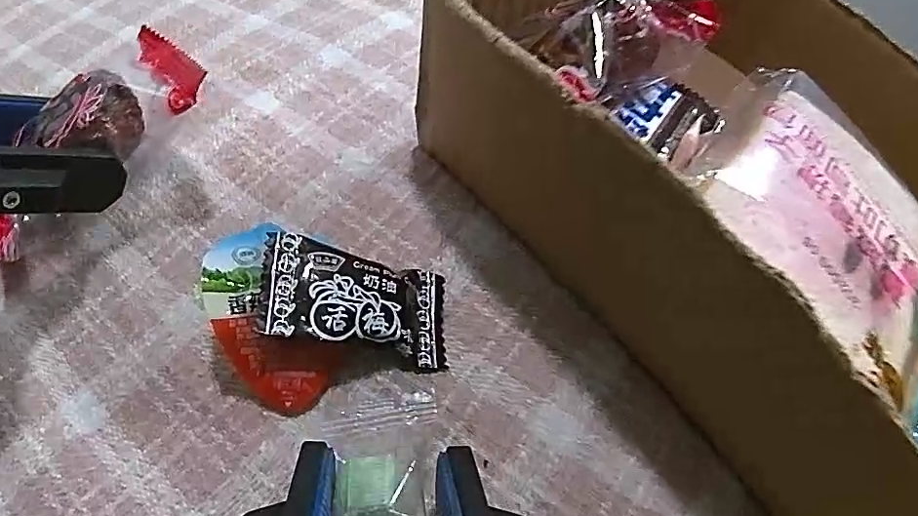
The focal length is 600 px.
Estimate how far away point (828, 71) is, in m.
0.183
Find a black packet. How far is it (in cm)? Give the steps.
Location: (317, 290)
Endpoints: (262, 280), (442, 322)
Size in pixels = √((442 - 262)² + (322 - 280)²) = 185 px
Real size ≈ 4.8 cm
Distance = focal length × real size / size in pixels = 600 × 4.8 / 185 = 15.6 cm
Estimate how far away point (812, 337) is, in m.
0.090
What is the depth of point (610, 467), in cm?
14.0
